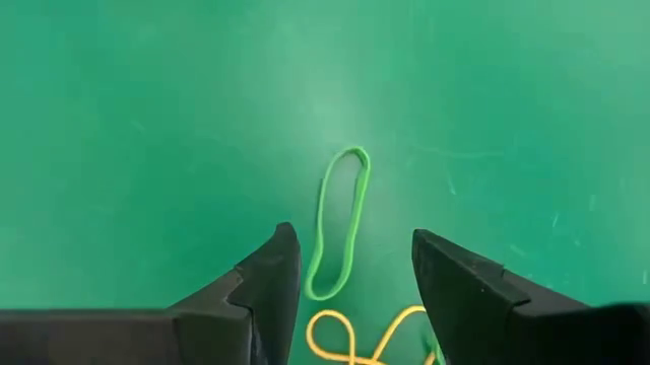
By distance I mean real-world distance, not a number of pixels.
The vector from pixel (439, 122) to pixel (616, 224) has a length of 120 mm.
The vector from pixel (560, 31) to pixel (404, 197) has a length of 143 mm.
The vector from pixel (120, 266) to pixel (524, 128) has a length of 221 mm.
